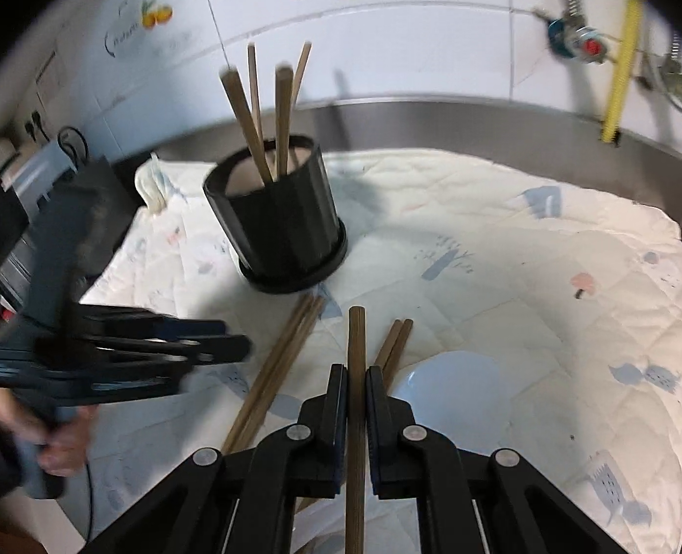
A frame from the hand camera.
Q: How much distance separates the camera from pixel x=505, y=123?
A: around 25.0 cm
Q: What is the distance between the camera and pixel x=262, y=383?
A: around 21.6 cm
Q: Is pixel x=333, y=442 less than 11 cm away from where the picture was taken?
A: yes
Q: Work out whether pixel x=373, y=343 or pixel x=392, y=280 is the more distant one.
A: pixel x=392, y=280
Q: Estimate how far from the lens pixel x=156, y=372 is.
A: around 12.2 cm
